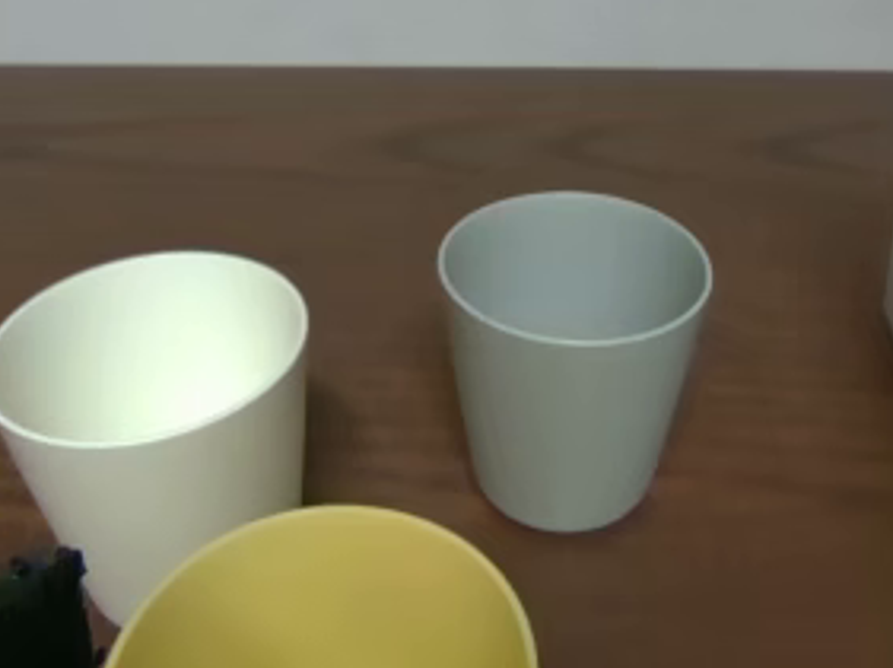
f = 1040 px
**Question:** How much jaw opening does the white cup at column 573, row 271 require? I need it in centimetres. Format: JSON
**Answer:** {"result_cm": 6.5}

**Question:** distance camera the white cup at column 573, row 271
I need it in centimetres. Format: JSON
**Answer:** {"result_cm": 32.8}

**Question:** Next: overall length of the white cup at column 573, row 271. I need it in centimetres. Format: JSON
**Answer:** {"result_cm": 10.0}

